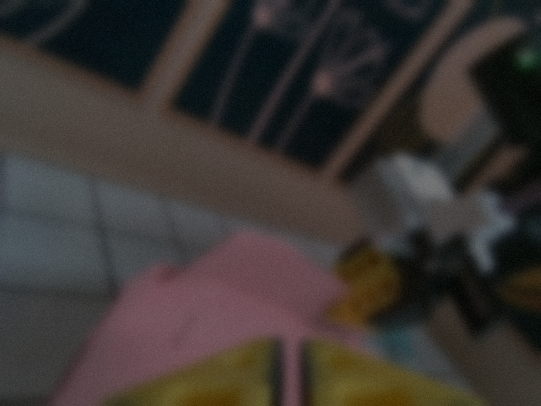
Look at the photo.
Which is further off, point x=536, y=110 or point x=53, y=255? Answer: point x=53, y=255
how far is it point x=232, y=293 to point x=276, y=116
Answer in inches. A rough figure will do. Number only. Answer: 19
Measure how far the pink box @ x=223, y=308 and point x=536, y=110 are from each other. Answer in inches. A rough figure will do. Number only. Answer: 8
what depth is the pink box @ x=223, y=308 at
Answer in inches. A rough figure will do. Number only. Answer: 8
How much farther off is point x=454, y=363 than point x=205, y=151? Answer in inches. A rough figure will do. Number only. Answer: 6
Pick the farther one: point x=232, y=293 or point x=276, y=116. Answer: point x=276, y=116
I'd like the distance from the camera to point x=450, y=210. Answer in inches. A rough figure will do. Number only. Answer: 7
